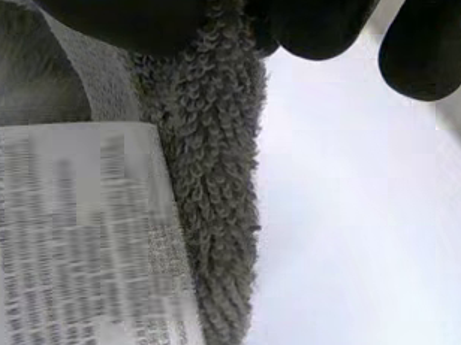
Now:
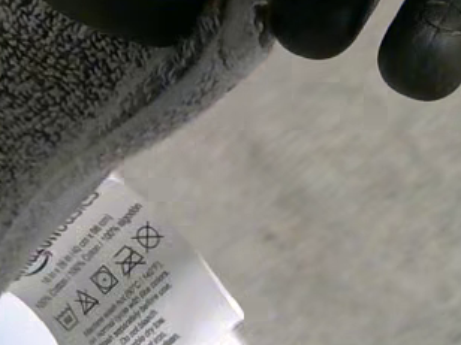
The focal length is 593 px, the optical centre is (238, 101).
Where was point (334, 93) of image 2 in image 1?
out of view
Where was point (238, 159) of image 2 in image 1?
out of view
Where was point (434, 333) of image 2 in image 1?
out of view
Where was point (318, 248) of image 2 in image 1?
out of view
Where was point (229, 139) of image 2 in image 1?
out of view
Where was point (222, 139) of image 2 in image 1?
out of view
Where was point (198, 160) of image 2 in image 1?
out of view
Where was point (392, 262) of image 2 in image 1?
out of view
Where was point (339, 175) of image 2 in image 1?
out of view
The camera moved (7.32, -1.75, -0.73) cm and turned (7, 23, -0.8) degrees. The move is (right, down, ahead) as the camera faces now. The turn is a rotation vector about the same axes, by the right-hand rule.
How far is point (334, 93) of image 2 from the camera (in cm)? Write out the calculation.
Match in image 1: out of view, so can't triangulate
Depth ≈ 64.9 cm
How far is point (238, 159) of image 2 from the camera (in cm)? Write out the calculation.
Match in image 1: out of view, so can't triangulate
Depth ≈ 68.4 cm
